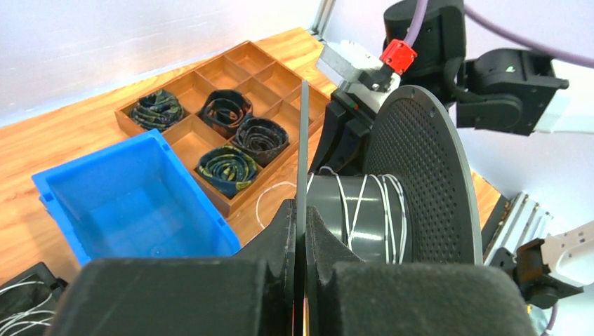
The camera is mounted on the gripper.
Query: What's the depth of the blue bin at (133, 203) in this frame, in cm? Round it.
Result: 48
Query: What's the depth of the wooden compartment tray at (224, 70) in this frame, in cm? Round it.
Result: 68
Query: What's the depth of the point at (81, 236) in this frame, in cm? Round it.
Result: 36
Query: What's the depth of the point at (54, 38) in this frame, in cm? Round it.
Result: 47
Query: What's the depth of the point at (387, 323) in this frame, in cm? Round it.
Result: 3
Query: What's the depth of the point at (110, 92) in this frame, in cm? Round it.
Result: 59
